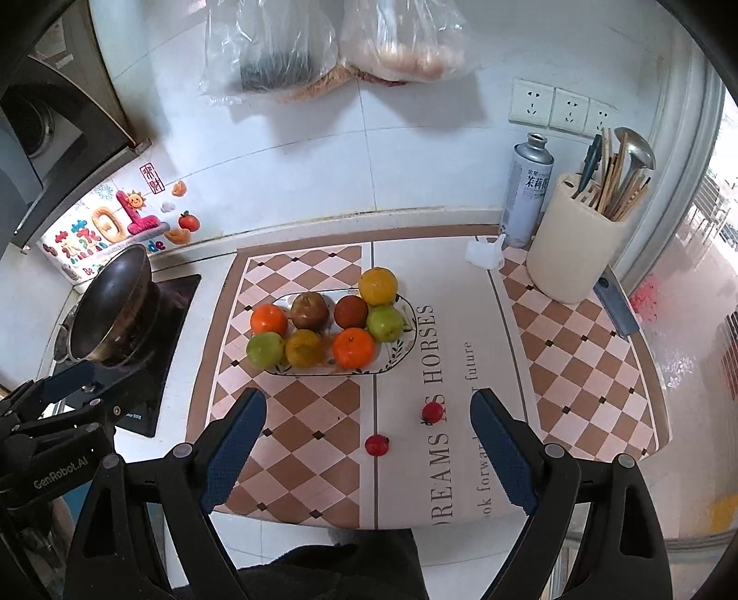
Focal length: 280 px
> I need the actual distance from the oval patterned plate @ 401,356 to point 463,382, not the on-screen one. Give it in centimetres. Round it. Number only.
11
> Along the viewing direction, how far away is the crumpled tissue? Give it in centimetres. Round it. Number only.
53
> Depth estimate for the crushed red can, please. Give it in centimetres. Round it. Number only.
no crushed red can in this image
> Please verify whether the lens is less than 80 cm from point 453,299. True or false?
true
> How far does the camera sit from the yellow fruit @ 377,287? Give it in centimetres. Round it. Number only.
43
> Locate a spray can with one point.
526,194
